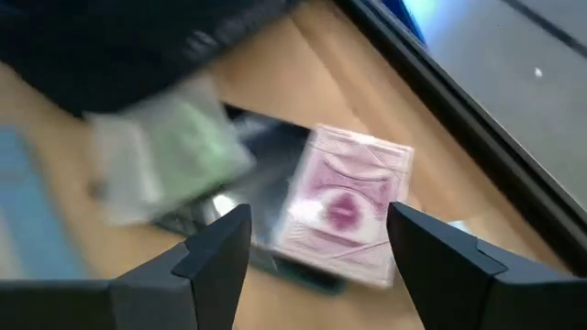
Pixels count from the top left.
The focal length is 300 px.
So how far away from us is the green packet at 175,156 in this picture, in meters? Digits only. 0.217
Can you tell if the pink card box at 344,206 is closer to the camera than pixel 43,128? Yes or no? yes
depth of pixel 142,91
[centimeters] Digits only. 24.1
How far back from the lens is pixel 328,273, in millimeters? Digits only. 173
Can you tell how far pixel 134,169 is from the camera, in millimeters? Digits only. 215
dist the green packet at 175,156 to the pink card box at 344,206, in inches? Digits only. 5.1
